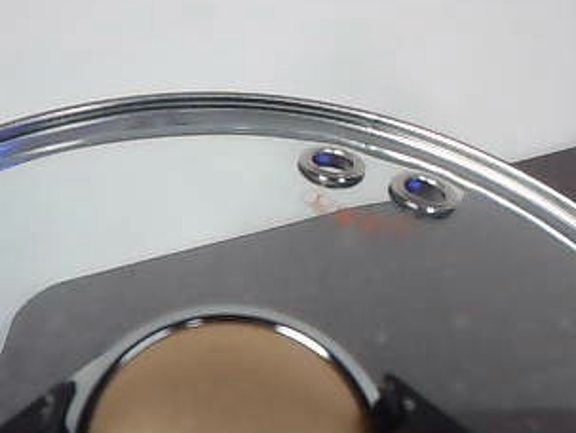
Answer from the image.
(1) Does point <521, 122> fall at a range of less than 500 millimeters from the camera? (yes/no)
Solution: No
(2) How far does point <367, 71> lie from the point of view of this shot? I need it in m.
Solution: 0.821 meters
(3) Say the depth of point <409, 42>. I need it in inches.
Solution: 32.0 inches
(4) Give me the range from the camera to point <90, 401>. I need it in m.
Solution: 0.113 meters
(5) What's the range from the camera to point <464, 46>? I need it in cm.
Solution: 81.9 centimeters
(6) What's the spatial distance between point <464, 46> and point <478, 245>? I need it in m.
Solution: 0.666 meters
